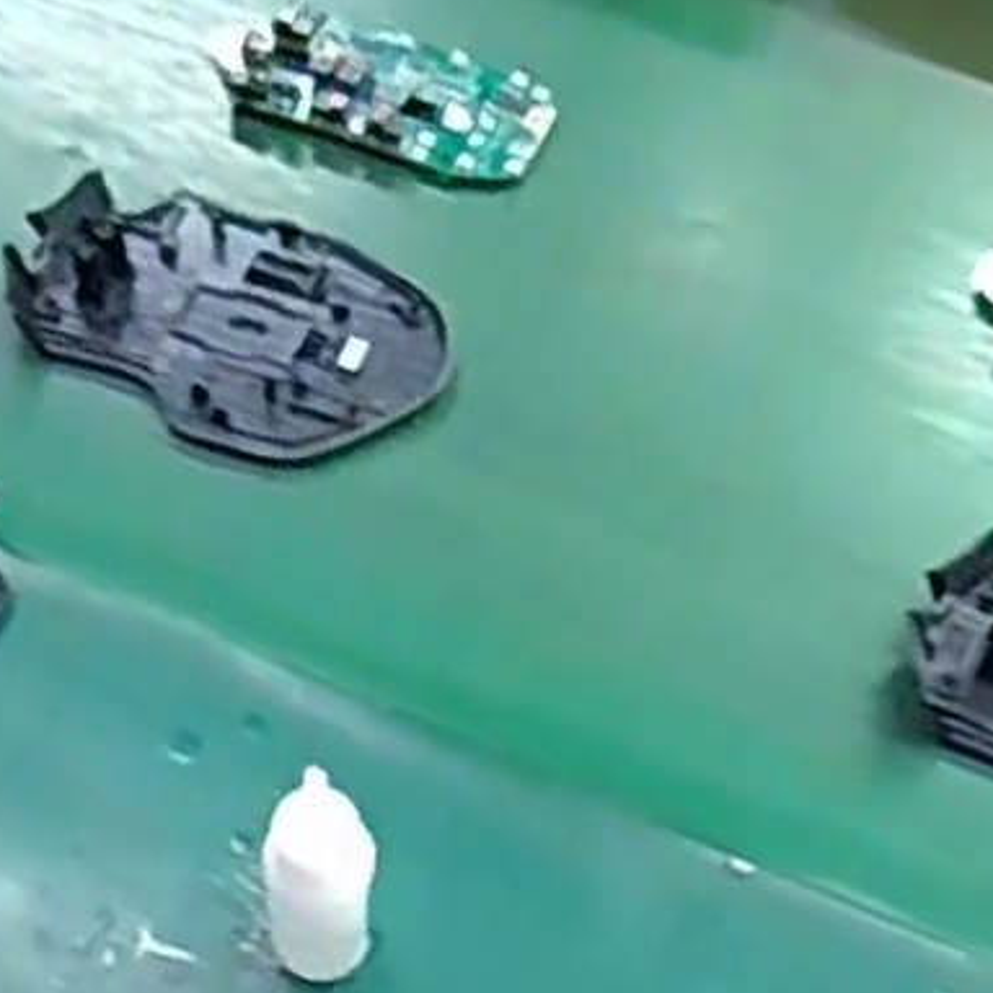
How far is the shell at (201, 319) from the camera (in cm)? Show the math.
Edges: (4, 248), (441, 395)
Physical span ≈ 12.2 cm
Apparent span = √((441 - 4)² + (395 - 248)²) = 461 px
Focal length ≈ 1880 px
Depth = focal length × physical span / apparent span = 1880 × 12.2 / 461 = 49.8 cm
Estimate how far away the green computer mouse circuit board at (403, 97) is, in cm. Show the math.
Edges: (211, 44), (542, 151)
Physical span ≈ 10.0 cm
Apparent span = √((542 - 211)² + (151 - 44)²) = 348 px
Depth = focal length × physical span / apparent span = 1880 × 10.0 / 348 = 54.0 cm
